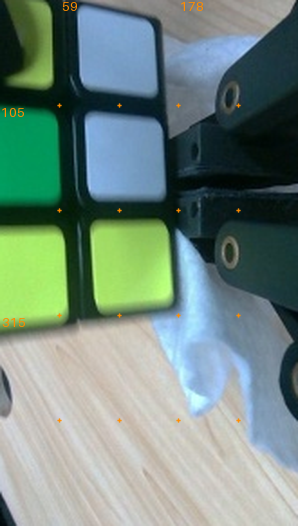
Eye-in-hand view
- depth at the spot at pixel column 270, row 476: 7 inches.
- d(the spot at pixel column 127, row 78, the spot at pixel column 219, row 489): 8 inches.
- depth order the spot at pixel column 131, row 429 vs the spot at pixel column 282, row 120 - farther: The spot at pixel column 131, row 429.
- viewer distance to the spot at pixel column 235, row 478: 8 inches.
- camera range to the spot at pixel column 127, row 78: 2 inches.
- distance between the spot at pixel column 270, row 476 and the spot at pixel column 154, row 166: 7 inches.
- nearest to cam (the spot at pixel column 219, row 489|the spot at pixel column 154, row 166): The spot at pixel column 154, row 166.
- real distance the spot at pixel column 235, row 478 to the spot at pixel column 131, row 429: 3 inches.
